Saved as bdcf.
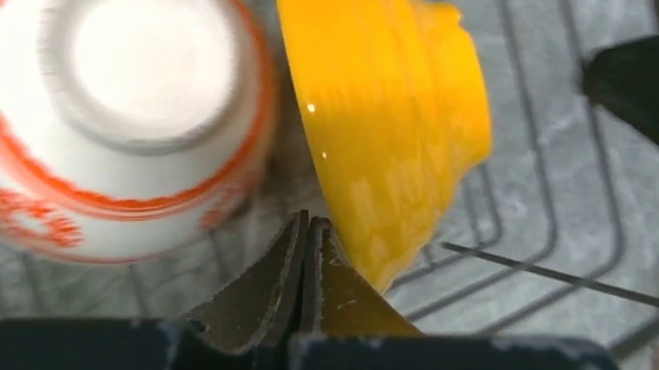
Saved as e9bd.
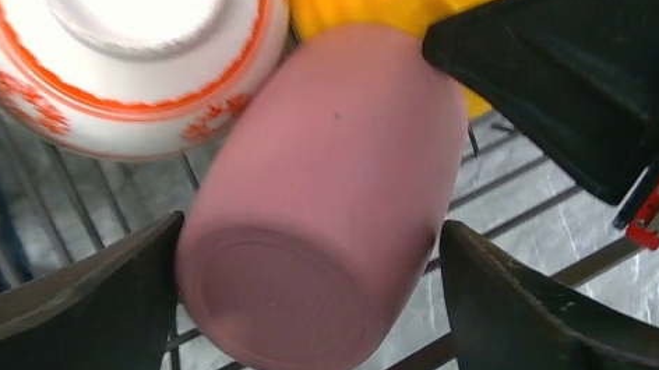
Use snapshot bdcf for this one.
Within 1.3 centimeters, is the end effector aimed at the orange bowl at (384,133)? No
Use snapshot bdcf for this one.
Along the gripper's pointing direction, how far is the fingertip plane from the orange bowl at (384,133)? Roughly 1.5 centimeters
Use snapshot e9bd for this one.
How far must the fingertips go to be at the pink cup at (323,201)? Roughly 2.7 centimeters
